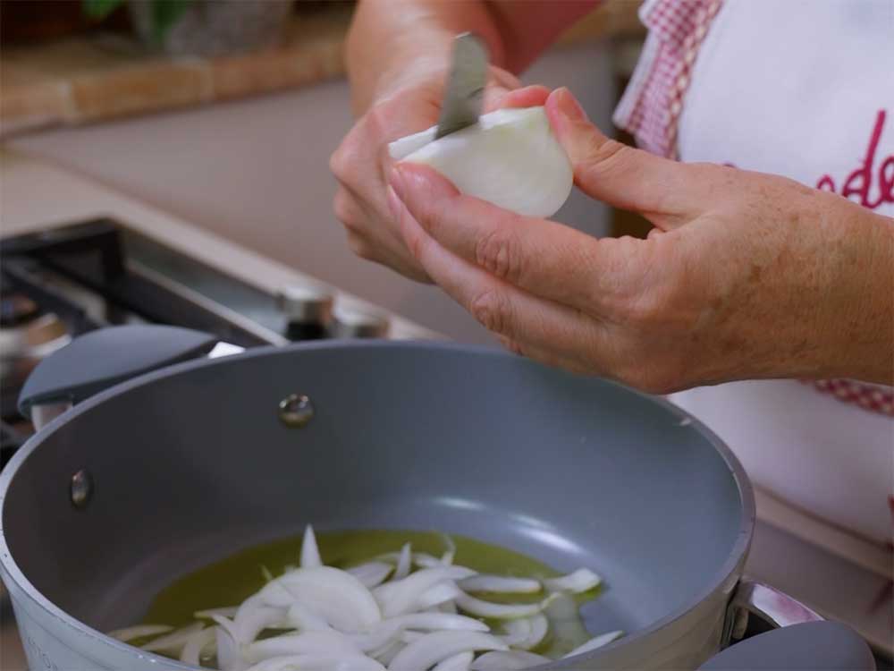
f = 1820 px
Sanity check: how long is the pan handle at (x=106, y=364) really?
0.107m
Which is farther out, the pan handle at (x=106, y=364) or the knife blade at (x=464, y=85)?
the pan handle
What depth does the camera see the sliced onion at (x=498, y=159) at?
0.731m
how long is the sliced onion at (x=498, y=159) actually, not in the image
0.074m
